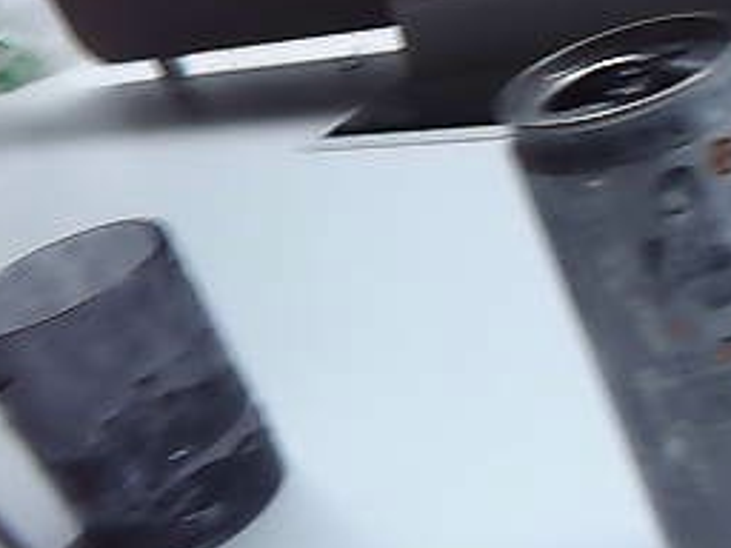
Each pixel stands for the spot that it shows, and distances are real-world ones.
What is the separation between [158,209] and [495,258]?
313 millimetres

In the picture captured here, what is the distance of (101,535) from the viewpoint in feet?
1.484

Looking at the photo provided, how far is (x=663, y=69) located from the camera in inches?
10.24

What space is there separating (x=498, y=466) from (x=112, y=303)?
13.1cm

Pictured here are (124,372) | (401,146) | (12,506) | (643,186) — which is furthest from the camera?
(401,146)

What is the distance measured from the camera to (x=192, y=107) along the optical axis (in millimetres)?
1026

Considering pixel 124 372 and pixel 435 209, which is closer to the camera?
pixel 124 372

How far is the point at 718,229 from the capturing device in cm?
25.3

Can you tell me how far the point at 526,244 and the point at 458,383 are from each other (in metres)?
0.108

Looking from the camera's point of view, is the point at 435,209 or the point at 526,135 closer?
the point at 526,135

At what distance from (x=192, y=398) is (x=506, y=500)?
11.0cm

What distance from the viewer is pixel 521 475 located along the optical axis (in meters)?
0.415

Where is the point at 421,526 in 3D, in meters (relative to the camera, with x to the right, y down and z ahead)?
(0.017, 0.080, 0.413)

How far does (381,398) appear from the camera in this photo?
19.69 inches

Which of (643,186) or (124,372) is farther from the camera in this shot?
(124,372)

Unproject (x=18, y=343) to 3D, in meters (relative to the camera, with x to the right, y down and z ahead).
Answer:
(-0.104, 0.022, 0.421)

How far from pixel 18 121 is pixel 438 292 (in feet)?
2.444

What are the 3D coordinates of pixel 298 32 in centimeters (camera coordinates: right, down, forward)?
(-4.7, -17.3, 96.0)

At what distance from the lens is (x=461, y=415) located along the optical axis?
464 mm

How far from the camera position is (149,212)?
32.50 inches

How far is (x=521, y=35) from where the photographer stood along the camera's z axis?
0.781m

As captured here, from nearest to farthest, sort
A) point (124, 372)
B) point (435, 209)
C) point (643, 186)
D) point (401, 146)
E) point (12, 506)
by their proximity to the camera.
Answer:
1. point (643, 186)
2. point (124, 372)
3. point (12, 506)
4. point (435, 209)
5. point (401, 146)

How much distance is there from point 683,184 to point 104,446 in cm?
24.7
